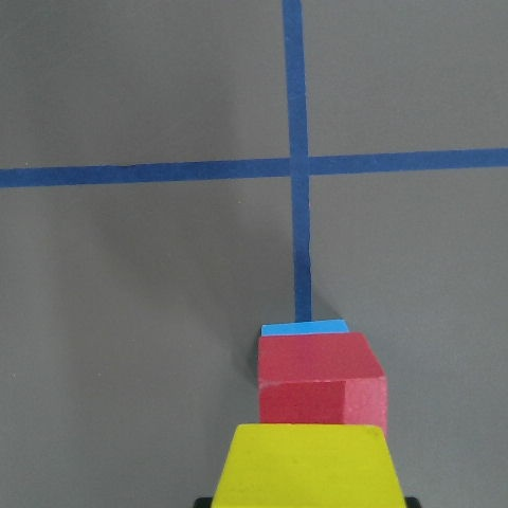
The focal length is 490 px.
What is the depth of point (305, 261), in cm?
28.1
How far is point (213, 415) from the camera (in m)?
0.30
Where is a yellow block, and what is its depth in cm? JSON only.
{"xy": [282, 465], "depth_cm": 14.7}
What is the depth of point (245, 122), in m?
0.26
